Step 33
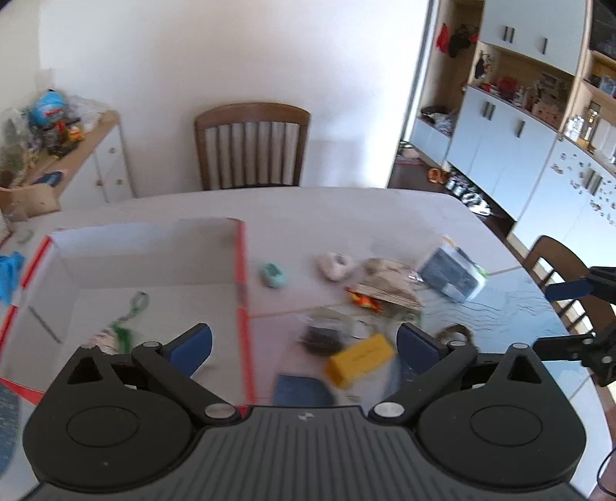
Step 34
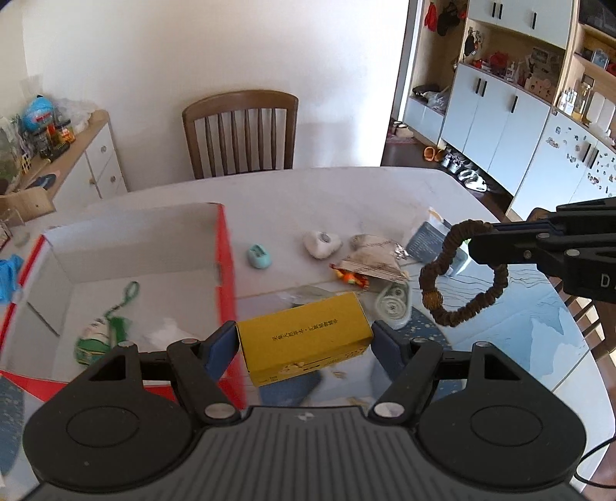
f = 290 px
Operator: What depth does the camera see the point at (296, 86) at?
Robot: around 105.9 cm
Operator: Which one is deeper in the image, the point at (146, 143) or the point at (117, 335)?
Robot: the point at (146, 143)
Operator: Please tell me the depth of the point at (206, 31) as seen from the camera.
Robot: around 77.4 cm
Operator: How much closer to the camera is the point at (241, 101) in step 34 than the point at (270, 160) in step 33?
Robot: 19.6 cm
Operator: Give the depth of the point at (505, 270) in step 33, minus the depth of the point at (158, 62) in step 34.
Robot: -31.5 cm
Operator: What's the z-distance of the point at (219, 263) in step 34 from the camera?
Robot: around 26.6 cm
